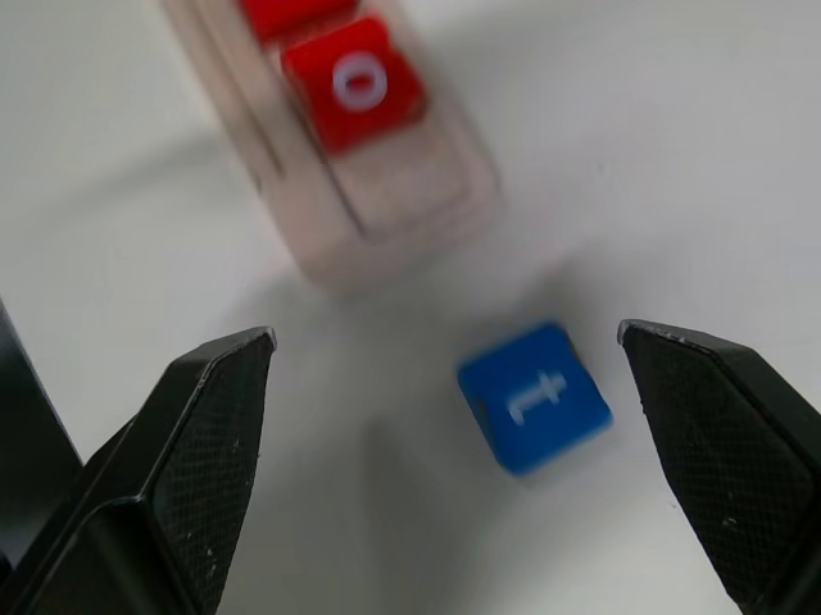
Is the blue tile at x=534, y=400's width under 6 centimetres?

yes

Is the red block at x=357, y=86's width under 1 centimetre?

no

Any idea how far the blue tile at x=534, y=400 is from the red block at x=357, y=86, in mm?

Straight line: 97 millimetres.

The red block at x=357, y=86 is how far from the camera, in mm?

I'd estimate 140 millimetres.

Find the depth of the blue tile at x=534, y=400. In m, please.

Estimated at 0.128 metres.

